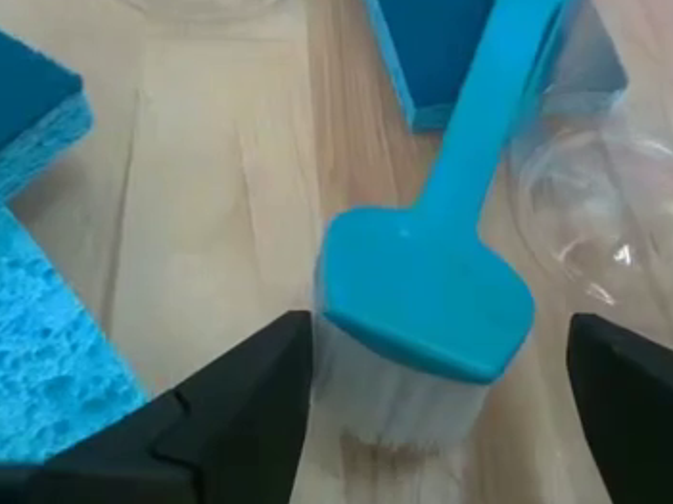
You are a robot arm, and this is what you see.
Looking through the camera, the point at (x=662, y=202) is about seven inches away.
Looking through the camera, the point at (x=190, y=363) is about five inches away.
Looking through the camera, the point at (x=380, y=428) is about four inches away.
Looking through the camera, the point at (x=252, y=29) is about seven inches away.
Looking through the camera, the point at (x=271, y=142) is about seven inches away.
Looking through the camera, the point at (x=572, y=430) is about five inches away.
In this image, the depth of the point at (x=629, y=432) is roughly three inches.
